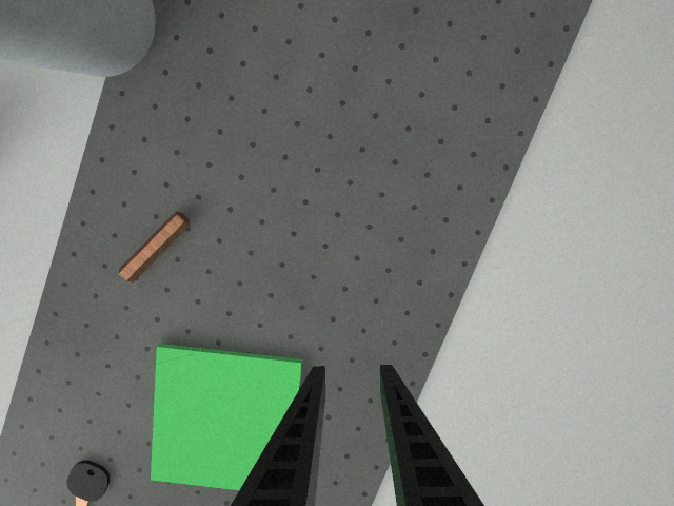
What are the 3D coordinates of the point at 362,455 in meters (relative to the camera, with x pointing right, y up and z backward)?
(0.014, -0.108, -0.272)

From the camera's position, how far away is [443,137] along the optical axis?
245 millimetres

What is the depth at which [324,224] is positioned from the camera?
0.834 ft

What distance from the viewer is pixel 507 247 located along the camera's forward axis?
25.3 cm

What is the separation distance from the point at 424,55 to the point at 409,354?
14.6cm

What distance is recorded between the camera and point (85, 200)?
0.846ft

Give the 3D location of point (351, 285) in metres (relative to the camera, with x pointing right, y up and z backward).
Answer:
(0.007, -0.016, -0.258)

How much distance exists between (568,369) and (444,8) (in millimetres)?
187

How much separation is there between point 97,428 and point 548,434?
0.239 meters

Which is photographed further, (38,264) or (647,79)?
(38,264)

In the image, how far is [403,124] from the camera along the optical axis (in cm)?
24.5

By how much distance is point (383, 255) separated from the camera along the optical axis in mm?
255

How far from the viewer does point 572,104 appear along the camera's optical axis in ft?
0.792

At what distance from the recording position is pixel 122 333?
26.8 centimetres

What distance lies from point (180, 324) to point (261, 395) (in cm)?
5.6

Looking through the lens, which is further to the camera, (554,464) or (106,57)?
(554,464)

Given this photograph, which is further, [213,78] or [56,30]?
[213,78]
